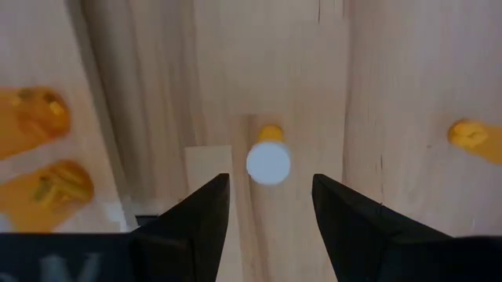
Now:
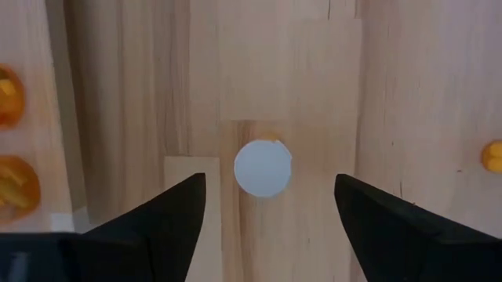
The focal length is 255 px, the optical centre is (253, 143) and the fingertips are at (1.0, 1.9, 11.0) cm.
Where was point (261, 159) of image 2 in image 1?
[267, 158]
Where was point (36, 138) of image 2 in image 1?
[83, 145]
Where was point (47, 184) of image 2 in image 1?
[97, 181]
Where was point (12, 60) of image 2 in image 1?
[54, 83]
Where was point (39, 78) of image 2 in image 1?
[79, 98]
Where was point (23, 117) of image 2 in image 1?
[70, 130]
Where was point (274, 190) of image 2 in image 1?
[278, 179]
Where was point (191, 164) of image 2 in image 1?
[208, 152]
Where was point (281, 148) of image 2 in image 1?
[282, 149]
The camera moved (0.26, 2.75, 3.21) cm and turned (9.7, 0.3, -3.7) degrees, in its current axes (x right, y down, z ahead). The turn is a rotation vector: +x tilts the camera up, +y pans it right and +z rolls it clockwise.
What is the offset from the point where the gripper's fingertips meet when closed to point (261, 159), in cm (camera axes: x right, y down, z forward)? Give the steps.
Same point in image 1: (267, 158)
Lens distortion: small
Corrected for the turn = (267, 158) rotated by (-9.7, -0.3, 3.7) degrees = (264, 203)
Shift in y = 203 − 159 = 44 px
Pixels from centre = 203 − 143 = 60 px
Depth = (focal length × move down − pixels from centre × move ahead) ÷ shift = (255 × 2.75 − 60 × 3.21) ÷ 44 = (701.25 − 192.6) ÷ 44 = 508.65 ÷ 44 = 11.6 cm
Right of the camera = (x − centre x) × depth ÷ focal length = (261 − 253) × 11.6 ÷ 255 = 0.4 cm
Down from the camera = (y − centre y) × depth ÷ focal length = (159 − 143) × 11.6 ÷ 255 = 0.7 cm
From the fingertips = (right, down, depth) − fingertips = (0.4, 0.7, 11.6) − (1.0, 1.9, 11.0) = (-0.6, -1.2, 0.6) cm
Between the fingers? maybe
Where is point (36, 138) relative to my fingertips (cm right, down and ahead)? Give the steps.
Same point in image 1: (83, 145)
Lens distortion: small
Corrected for the turn = (83, 145) rotated by (-9.7, -0.3, 3.7) degrees = (78, 177)
Shift in x = 78 − 36 = 42 px
Pixels from centre = 78 − 253 = -175 px
Depth = (focal length × move right − pixels from centre × move ahead) ÷ shift = (255 × 0.26 − (-175) × 3.21) ÷ 42 = (66.3 − (-561.75)) ÷ 42 = 628.05 ÷ 42 = 15.0 cm
Right of the camera = (x − centre x) × depth ÷ focal length = (36 − 253) × 15.0 ÷ 255 = -12.8 cm
Down from the camera = (y − centre y) × depth ÷ focal length = (138 − 143) × 15.0 ÷ 255 = -0.3 cm
From the fingertips = (right, down, depth) − fingertips = (-12.8, -0.3, 15.0) − (1.0, 1.9, 11.0) = (-13.8, -2.2, 4.0) cm
Between the fingers? no
